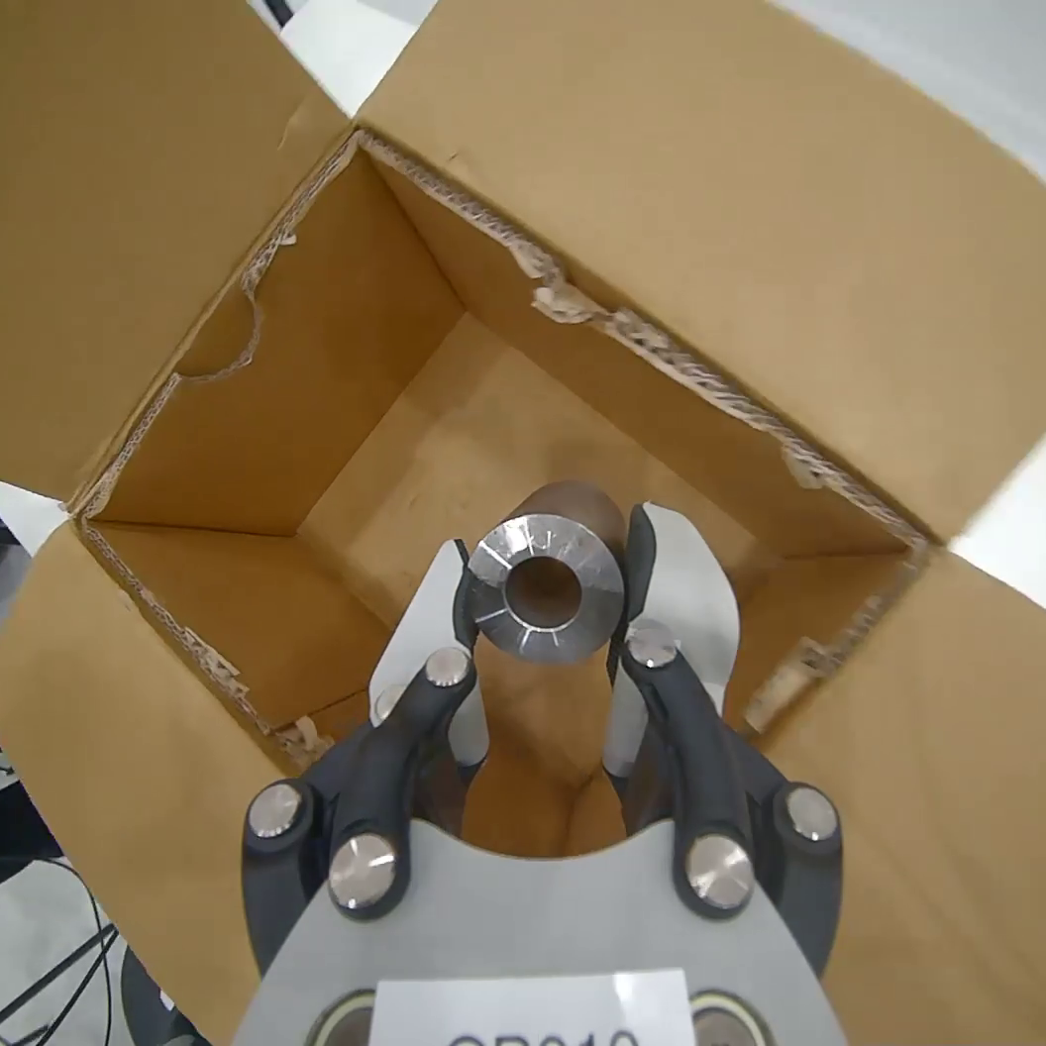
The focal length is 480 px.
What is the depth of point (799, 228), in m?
0.18
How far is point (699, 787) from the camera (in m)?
0.07
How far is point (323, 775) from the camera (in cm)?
7.9
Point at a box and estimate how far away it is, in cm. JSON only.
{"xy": [681, 256], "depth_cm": 18.7}
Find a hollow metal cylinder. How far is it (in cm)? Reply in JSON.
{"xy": [545, 593], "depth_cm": 11.7}
